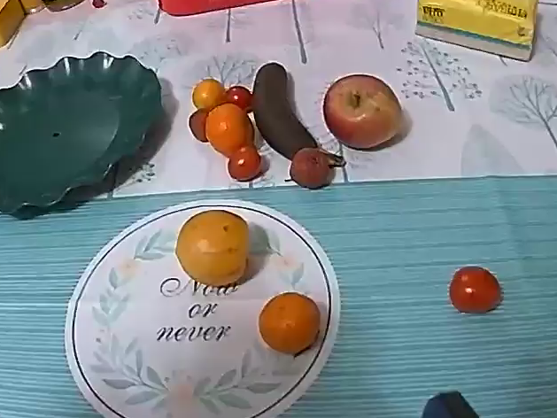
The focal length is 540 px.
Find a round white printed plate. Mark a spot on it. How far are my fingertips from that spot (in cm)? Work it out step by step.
Where the fingertips would meet: pixel (213, 392), depth ≈ 12.9 cm
Round white printed plate: pixel (117, 377), depth ≈ 37.5 cm
Ahead = object depth - fingertip depth = 37.5 - 12.9 = 24.6 cm
Right of the fingertips ≈ -6.6 cm
Down from the fingertips ≈ 6.0 cm
Straight-line distance = sqrt(ahead^2 + right^2 + down^2) = sqrt(24.6^2 + (-6.6)^2 + 6.0^2) = 26.2 cm
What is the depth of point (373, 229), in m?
0.410
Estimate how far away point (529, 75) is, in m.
0.488
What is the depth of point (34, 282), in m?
0.444
